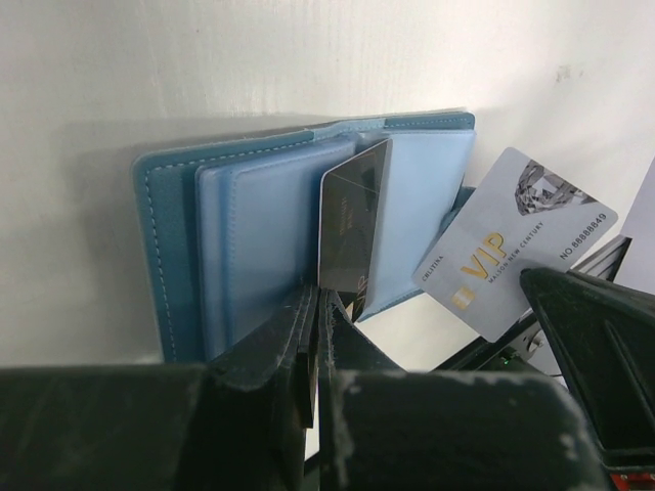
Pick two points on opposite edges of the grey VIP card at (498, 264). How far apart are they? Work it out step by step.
Physical size ≈ 8.2 cm
Endpoints: (458, 316), (564, 180)
Size in the image = √((564 - 458)² + (316 - 180)²) = 172 px
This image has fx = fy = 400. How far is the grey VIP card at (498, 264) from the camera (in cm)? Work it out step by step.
Depth = focal length × physical size / size in the image = 400 × 8.2 / 172 = 19.1 cm
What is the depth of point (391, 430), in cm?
3.0
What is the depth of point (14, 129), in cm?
9.1
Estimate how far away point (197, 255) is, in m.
0.120
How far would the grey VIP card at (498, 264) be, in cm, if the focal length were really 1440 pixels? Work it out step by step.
Depth = focal length × physical size / size in the image = 1440 × 8.2 / 172 = 68.7 cm
